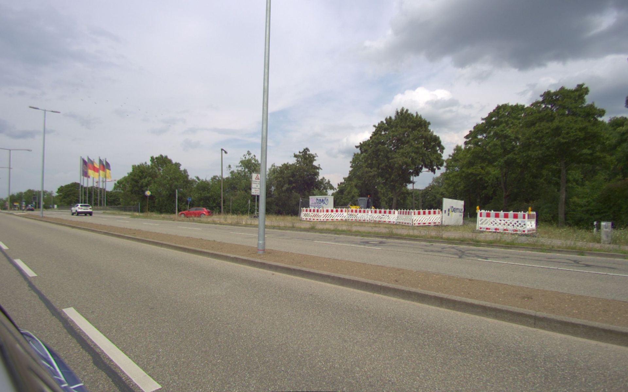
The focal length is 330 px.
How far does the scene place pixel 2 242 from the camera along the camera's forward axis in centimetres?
1350

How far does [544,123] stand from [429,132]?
13.9 m

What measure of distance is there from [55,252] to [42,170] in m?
27.5

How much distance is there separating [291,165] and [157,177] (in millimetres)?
22345

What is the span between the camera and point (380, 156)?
141 feet

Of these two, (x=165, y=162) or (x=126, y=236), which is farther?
(x=165, y=162)

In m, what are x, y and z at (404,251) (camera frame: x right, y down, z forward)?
(3.01, 1.74, 10.26)

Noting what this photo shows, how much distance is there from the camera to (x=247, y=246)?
11.1m

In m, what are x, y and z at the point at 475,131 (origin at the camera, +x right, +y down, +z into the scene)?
(20.90, -7.69, 40.93)

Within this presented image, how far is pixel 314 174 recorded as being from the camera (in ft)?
154

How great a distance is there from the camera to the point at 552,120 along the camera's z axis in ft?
87.6

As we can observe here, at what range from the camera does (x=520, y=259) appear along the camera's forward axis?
29.7 ft

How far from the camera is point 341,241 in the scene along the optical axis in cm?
1333

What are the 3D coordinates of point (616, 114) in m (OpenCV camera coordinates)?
(19.22, -4.92, 20.39)

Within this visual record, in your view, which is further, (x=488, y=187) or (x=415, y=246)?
(x=488, y=187)

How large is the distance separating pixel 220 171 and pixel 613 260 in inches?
1348

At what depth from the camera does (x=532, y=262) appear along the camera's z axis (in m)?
8.29

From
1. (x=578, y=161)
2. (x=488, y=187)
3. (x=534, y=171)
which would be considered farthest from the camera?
(x=488, y=187)

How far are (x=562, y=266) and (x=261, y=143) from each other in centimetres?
778

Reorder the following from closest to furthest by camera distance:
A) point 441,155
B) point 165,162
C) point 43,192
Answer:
point 43,192
point 441,155
point 165,162

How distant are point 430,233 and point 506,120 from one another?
2841 centimetres

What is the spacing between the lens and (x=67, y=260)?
28.9 ft

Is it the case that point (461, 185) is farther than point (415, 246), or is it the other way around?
point (461, 185)
